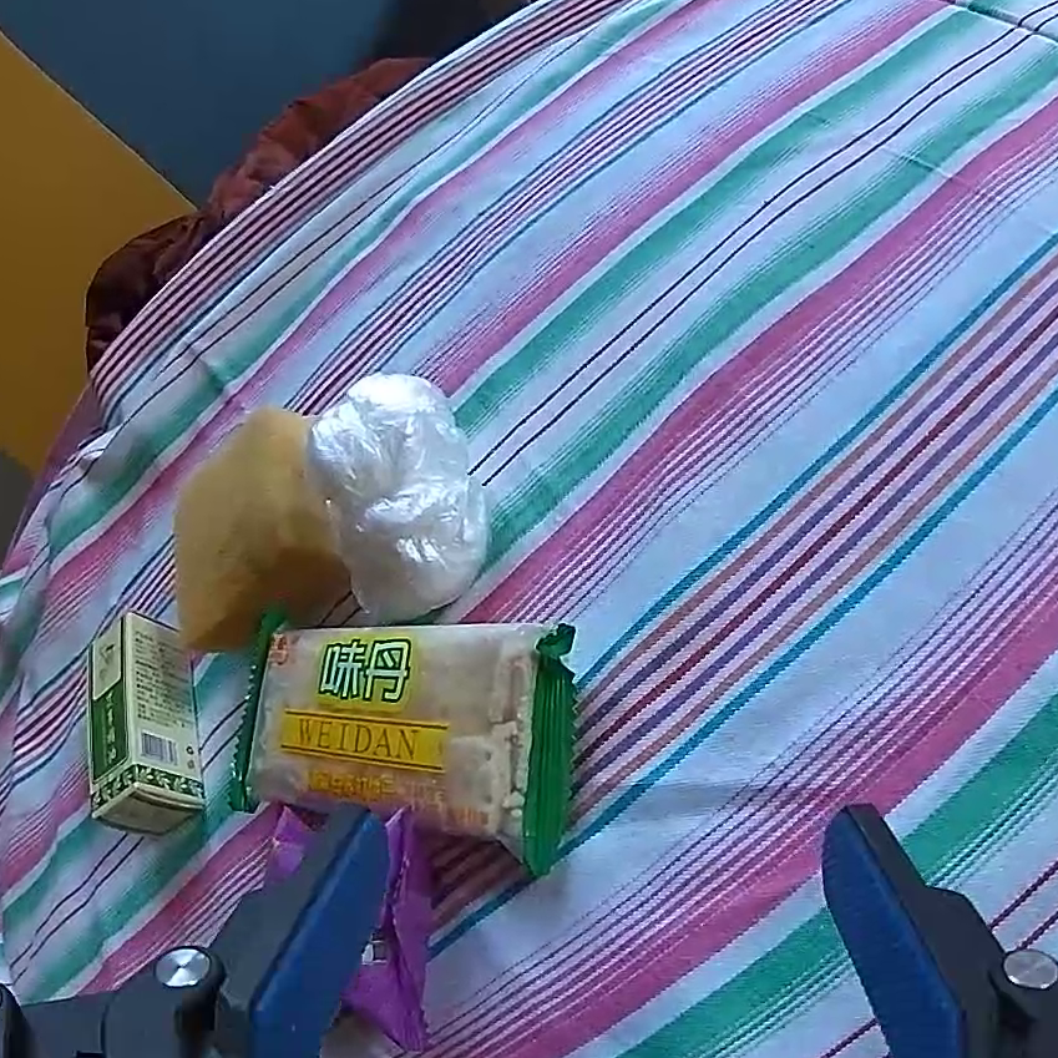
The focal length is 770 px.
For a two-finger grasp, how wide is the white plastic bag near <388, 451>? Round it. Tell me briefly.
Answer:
The white plastic bag near <388, 451>: about 4 centimetres.
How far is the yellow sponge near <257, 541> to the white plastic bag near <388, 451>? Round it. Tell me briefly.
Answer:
They're about 5 centimetres apart.
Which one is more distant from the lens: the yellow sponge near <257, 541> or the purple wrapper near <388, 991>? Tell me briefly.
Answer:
The yellow sponge lies farther out.
